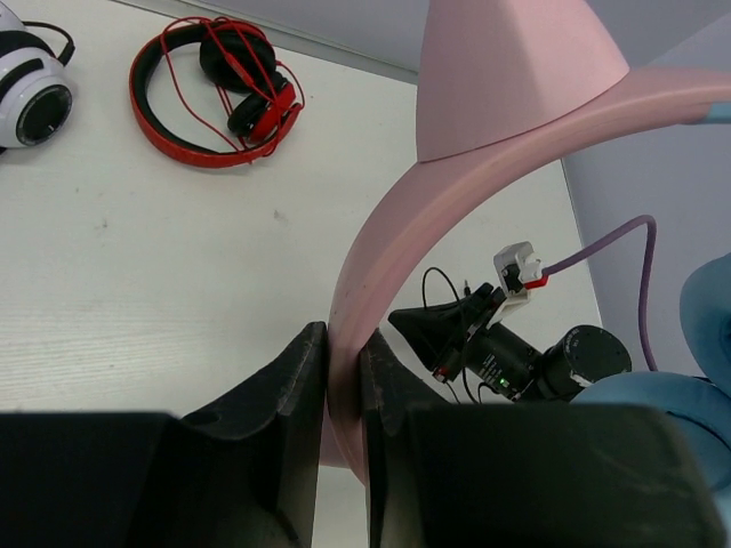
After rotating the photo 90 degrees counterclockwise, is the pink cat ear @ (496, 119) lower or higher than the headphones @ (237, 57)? higher
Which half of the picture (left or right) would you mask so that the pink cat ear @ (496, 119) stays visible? left
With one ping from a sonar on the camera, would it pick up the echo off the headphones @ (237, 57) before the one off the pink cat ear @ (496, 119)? no
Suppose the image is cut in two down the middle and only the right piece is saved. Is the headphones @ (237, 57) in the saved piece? no
